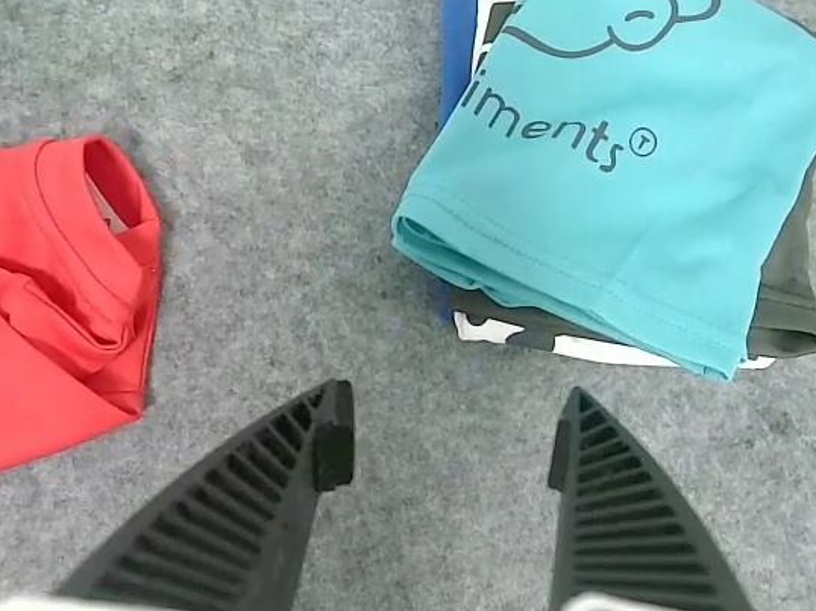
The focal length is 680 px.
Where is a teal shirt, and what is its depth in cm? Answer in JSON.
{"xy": [630, 153], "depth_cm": 27.3}
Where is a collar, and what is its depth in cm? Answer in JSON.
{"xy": [112, 191], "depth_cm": 27.9}
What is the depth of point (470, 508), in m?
0.290
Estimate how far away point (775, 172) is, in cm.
27.3
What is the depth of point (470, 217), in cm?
25.6
